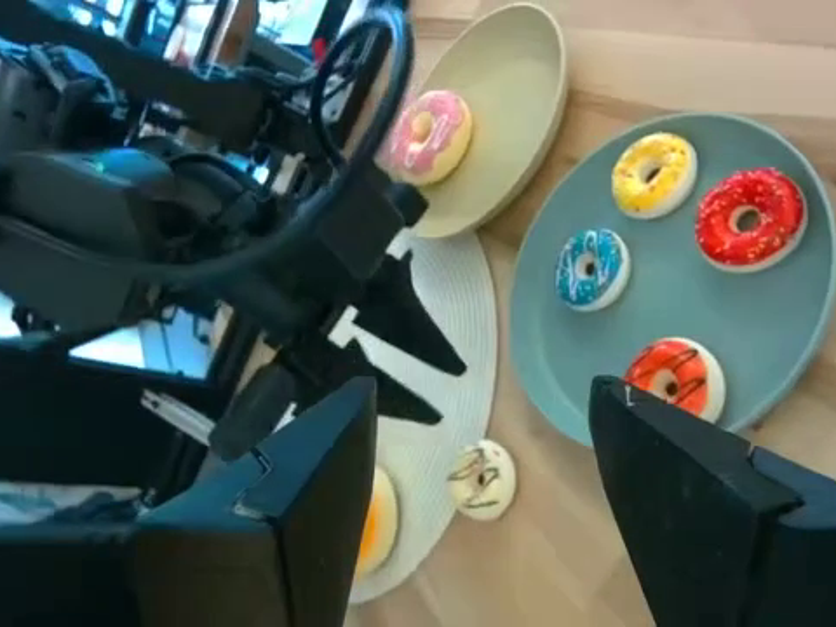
The approach depth from the fingertips to the pink-frosted donut @ [431, 134] is about 39.8cm.
Looking down the gripper's axis, the fingertips are behind the teal plate @ [793, 331] by 13.0cm.
Looking down the gripper's axis, the fingertips are behind the cream plate @ [523, 87] by 37.9cm.
